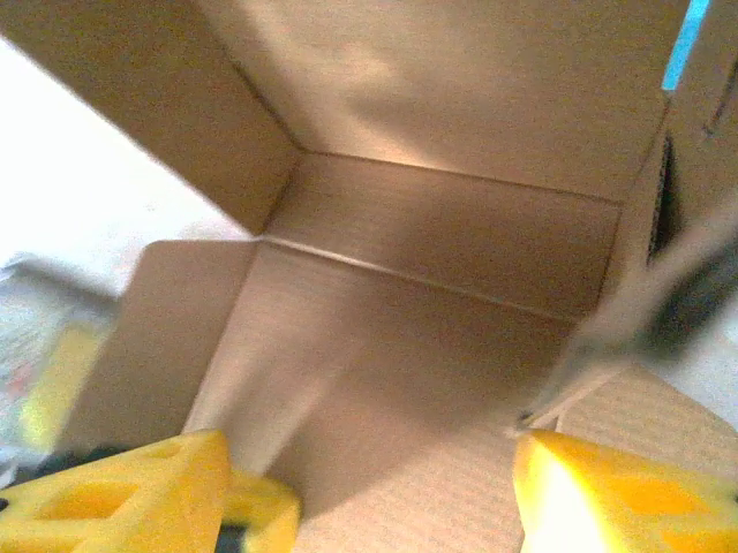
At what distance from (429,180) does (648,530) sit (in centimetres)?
15.9

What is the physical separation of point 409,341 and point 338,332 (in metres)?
0.031

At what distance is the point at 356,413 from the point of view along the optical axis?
0.579 ft

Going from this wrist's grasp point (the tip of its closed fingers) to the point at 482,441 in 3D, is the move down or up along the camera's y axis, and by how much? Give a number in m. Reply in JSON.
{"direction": "down", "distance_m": 0.021}

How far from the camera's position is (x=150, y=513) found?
0.062 metres

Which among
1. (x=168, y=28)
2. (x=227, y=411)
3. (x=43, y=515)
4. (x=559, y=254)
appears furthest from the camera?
(x=227, y=411)

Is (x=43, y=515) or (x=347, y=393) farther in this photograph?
(x=347, y=393)

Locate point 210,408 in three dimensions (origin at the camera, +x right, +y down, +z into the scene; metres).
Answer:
(-0.070, 0.056, 0.198)

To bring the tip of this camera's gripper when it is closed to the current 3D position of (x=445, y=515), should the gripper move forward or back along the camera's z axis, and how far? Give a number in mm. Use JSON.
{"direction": "forward", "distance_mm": 62}

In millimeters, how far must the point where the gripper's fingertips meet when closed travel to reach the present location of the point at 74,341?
68

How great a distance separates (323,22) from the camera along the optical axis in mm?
136

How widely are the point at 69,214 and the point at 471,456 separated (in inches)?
10.26

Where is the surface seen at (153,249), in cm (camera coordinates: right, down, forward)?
(-11.3, -1.7, 23.7)

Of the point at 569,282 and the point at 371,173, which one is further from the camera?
the point at 371,173

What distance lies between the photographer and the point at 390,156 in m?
0.199

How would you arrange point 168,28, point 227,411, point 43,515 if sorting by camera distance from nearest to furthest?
point 43,515 → point 168,28 → point 227,411

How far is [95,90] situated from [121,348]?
13.6cm

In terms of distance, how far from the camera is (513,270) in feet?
0.567

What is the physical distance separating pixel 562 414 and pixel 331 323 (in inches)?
3.70

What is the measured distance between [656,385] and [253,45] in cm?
17.9

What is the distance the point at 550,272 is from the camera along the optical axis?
0.552 feet

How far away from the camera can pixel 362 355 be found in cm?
18.3

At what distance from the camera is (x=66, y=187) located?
276 mm

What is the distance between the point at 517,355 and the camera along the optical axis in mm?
163

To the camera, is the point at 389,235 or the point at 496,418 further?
the point at 389,235

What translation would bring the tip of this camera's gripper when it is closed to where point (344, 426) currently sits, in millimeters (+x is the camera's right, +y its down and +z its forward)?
(-10, 21, 83)

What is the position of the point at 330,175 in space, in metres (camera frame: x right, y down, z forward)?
(-0.018, -0.050, 0.214)
